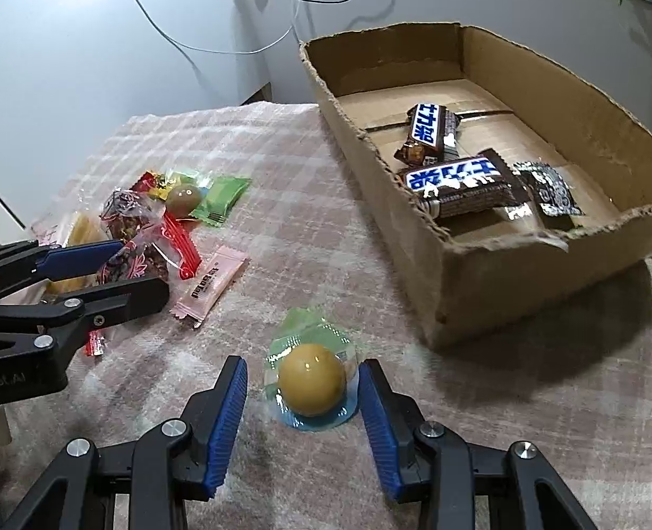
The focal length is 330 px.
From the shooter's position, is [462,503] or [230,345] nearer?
[462,503]

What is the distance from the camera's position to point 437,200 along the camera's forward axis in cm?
13.9

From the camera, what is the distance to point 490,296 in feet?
0.31

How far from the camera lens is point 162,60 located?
42.5 cm

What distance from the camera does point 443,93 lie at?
250 mm

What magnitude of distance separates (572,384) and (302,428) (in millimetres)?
115

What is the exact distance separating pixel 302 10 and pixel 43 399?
739 millimetres

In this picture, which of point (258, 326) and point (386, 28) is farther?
point (386, 28)

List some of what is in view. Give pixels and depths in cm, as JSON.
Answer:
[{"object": "green wrapper", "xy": [311, 386], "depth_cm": 10.8}, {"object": "pink sachet", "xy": [209, 283], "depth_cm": 16.2}, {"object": "small silver packet", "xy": [547, 190], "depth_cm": 14.5}, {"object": "cardboard box", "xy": [536, 267], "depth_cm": 8.2}]

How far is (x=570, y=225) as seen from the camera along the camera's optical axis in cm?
13.6

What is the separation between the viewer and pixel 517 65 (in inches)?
7.64

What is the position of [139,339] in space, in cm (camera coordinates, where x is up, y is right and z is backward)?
(-3.9, -9.8, -15.0)

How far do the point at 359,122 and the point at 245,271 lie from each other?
146mm

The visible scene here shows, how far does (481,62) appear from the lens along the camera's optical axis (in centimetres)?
23.5

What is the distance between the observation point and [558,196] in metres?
0.14

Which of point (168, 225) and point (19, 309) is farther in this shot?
point (168, 225)

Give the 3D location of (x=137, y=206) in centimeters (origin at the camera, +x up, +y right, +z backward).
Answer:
(4.1, -12.6, -19.1)

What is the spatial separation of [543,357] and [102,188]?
38.0 cm
